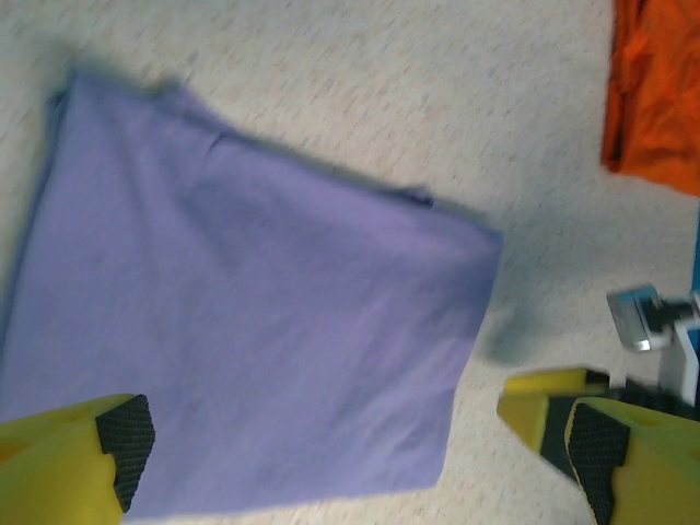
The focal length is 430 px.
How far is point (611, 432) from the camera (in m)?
0.08
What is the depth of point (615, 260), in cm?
48.1
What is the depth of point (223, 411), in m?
0.26
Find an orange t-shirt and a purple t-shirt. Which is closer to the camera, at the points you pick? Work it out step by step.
Orange t-shirt: pixel (656, 98), depth ≈ 46.4 cm
Purple t-shirt: pixel (253, 317), depth ≈ 26.6 cm
Compare the depths: 26.6 < 46.4
Answer: purple t-shirt
